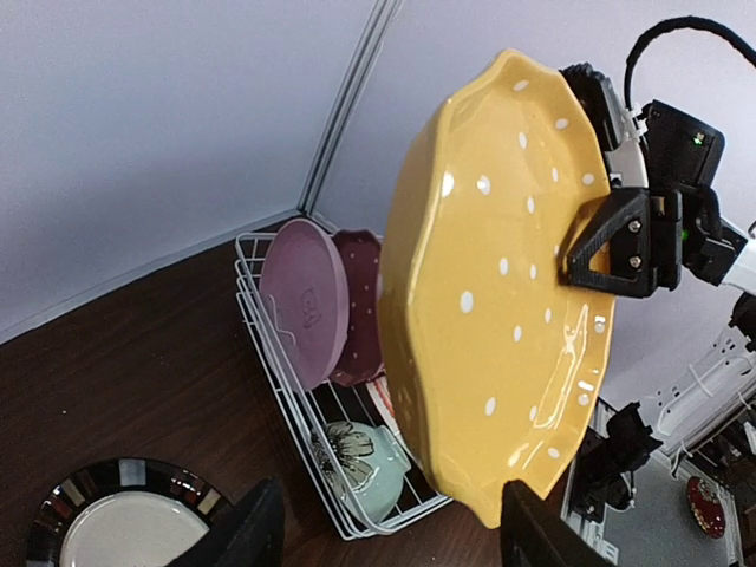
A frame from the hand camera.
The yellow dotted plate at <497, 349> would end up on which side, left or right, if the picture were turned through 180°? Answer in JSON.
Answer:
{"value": "left"}
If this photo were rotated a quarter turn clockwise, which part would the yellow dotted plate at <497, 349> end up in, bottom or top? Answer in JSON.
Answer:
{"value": "bottom"}
